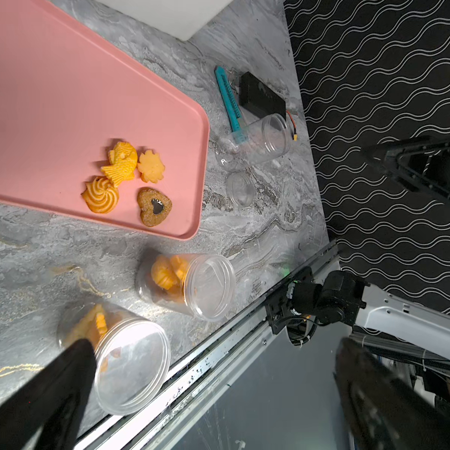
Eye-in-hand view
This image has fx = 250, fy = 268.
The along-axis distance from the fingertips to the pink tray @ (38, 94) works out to 0.234 metres.
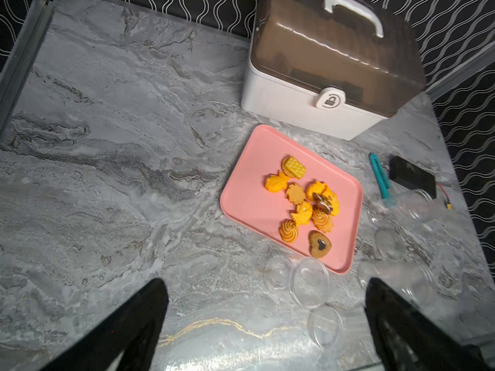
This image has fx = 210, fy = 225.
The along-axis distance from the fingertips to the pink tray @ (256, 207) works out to 0.285 metres.
